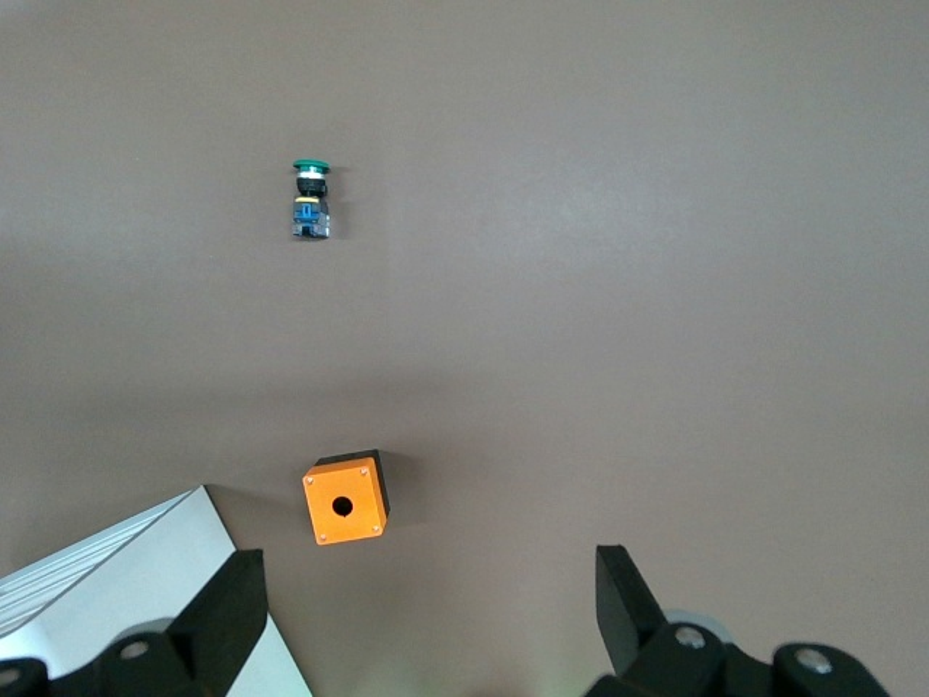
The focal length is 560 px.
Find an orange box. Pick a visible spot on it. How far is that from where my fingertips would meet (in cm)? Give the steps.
Where the fingertips would meet: at (430, 555), depth: about 16.4 cm
Orange box: at (343, 487), depth: about 58.9 cm
Ahead = object depth - fingertip depth = 58.9 - 16.4 = 42.5 cm
Right of the fingertips: about -12.0 cm
Down from the fingertips: about 8.3 cm
Straight-line distance = sqrt(ahead^2 + right^2 + down^2) = sqrt(42.5^2 + (-12.0)^2 + 8.3^2) = 44.9 cm
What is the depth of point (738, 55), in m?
0.592
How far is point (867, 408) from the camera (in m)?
0.637
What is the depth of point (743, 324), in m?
0.628
